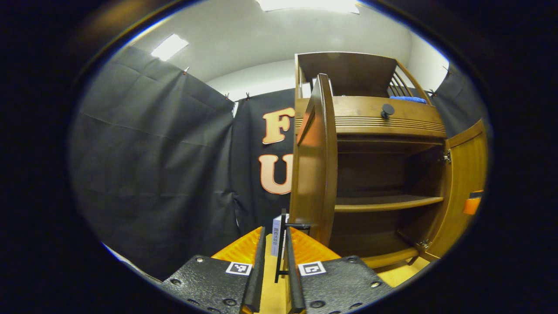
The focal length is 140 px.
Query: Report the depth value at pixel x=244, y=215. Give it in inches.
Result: 40.3 in.
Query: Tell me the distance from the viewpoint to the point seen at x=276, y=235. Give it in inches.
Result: 26.4 in.
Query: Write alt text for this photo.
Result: Fisheye view of a gripper in front of an open, empty wooden cabinet surrounded by black curtains.
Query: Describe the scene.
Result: A gripper with orange-and-black fingers points toward a wooden cabinet whose doors stand open, showing empty shelves inside. Black curtains hang around the space, with the large letters F and U visible on the one behind the cabinet. Bright lights shine from the ceiling above.
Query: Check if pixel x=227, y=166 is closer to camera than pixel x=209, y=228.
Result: No.
